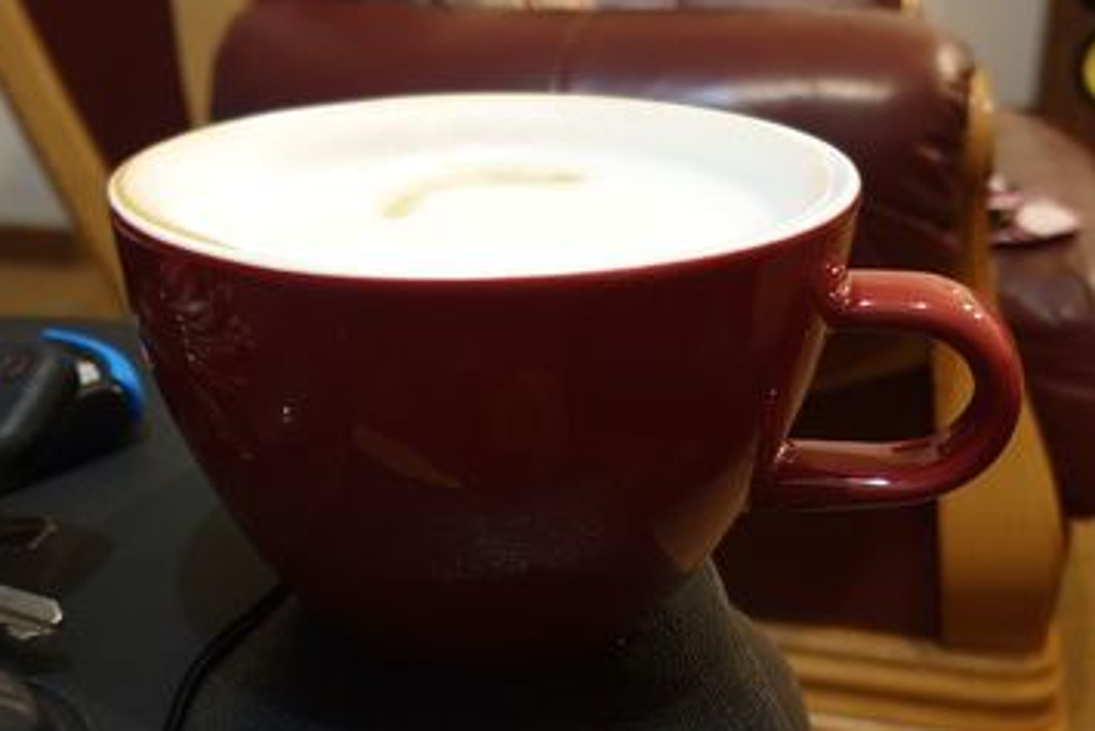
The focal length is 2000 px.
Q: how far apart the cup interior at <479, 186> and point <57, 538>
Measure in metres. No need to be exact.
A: roughly 0.10 m
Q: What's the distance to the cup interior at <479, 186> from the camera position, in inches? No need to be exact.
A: roughly 13 in
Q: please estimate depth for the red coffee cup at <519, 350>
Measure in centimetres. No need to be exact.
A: roughly 27 cm
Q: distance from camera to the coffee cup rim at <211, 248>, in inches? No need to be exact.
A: roughly 11 in
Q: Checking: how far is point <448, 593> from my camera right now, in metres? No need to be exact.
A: roughly 0.30 m
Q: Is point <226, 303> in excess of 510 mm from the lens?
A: no
